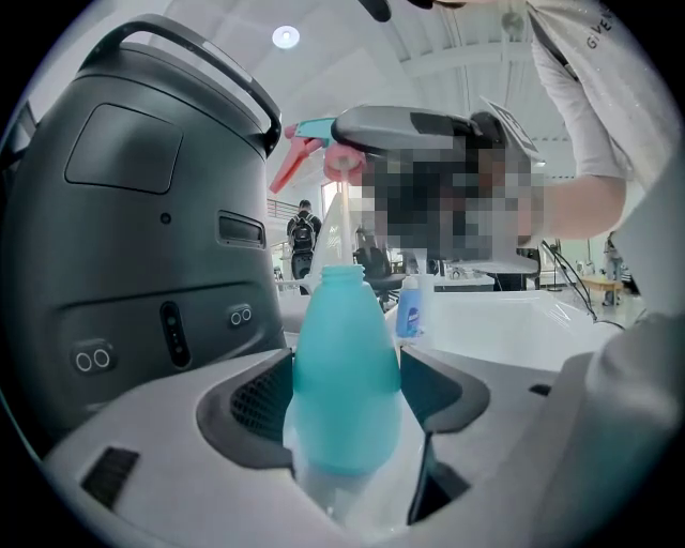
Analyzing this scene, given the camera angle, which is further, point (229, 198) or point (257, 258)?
point (257, 258)

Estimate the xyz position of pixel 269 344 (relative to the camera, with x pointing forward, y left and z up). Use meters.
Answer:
(0.319, 0.166, -0.161)

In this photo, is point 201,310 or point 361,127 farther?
point 201,310

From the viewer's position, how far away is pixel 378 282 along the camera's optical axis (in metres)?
1.449

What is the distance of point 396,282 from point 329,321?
1.392m

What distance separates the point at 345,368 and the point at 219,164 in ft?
1.166

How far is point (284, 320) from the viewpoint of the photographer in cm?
59.1

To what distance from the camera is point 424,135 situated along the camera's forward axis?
7.1 centimetres

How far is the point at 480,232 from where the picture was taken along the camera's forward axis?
9.1 centimetres

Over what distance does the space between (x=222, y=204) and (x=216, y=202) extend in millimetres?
11

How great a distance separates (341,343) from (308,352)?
19 mm

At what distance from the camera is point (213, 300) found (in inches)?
8.17

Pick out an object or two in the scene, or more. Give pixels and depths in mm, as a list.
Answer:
- teal spray bottle [343,364]: 71 mm
- small bottle [412,310]: 279 mm

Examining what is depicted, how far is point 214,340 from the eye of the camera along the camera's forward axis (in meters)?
0.199

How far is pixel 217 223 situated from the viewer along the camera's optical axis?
221mm

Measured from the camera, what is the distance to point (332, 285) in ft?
0.285

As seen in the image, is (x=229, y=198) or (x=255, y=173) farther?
(x=255, y=173)

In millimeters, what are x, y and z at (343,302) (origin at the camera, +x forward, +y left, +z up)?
(82, 1, -16)
